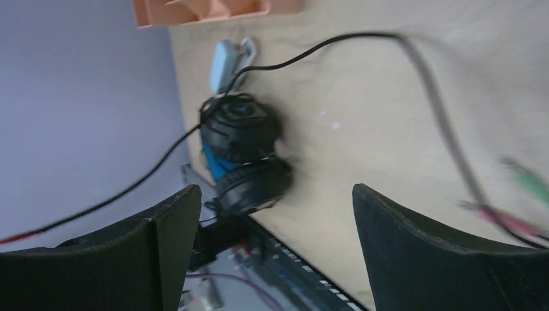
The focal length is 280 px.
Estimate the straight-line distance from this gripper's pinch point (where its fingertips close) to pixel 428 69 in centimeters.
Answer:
16.4

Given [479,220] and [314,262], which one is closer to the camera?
[479,220]

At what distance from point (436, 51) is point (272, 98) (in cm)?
22.0

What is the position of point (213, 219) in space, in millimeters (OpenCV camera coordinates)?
(-167, 151, 711)

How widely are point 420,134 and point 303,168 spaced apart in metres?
0.170

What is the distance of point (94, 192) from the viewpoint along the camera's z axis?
669 mm

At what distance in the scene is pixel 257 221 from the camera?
0.549 meters

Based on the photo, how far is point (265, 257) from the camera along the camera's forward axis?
0.544m

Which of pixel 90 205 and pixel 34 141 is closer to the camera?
pixel 34 141

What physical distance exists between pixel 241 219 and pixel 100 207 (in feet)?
1.239

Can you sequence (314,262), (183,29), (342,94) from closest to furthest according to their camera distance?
(342,94)
(314,262)
(183,29)

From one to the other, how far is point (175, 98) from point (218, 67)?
379 mm

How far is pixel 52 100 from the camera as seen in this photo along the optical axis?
56.9 centimetres

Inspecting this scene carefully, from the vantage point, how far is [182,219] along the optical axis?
0.119m

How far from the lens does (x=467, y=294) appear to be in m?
0.060

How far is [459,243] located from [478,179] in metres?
0.179

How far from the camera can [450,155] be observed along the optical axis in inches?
8.90

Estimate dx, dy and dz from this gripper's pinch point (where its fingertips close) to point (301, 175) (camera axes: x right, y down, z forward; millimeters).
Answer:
(31, 6, 240)

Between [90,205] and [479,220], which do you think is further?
[90,205]

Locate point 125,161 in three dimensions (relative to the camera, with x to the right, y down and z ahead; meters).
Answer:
(-0.382, 0.004, 0.694)

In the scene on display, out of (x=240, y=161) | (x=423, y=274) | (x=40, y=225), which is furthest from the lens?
(x=40, y=225)

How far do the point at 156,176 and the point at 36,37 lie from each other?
0.383 meters

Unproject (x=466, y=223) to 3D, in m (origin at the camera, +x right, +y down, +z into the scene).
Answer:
(0.155, 0.053, 0.232)

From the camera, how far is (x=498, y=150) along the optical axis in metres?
0.199

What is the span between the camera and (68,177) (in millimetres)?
627

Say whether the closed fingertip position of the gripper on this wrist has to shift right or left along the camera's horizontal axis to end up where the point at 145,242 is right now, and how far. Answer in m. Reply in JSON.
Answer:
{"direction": "left", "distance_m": 0.040}

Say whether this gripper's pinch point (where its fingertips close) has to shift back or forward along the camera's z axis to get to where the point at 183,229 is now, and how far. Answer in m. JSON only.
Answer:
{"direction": "back", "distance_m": 0.030}
